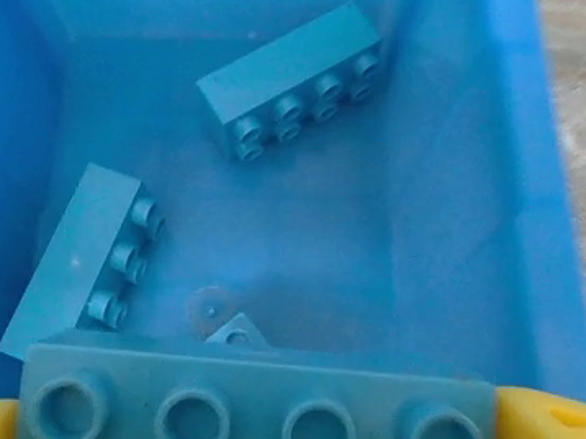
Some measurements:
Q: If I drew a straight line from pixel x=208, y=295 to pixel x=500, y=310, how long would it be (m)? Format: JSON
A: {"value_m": 0.117}
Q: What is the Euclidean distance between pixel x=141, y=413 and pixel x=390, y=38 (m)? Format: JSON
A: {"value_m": 0.175}
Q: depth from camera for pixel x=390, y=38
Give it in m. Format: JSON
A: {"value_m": 0.223}
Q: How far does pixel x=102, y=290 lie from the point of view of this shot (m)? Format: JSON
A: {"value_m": 0.196}
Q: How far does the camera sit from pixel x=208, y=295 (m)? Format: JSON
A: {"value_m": 0.221}
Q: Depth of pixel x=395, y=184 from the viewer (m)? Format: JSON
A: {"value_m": 0.219}
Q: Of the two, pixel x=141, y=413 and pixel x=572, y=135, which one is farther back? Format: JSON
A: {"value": "pixel x=572, y=135"}
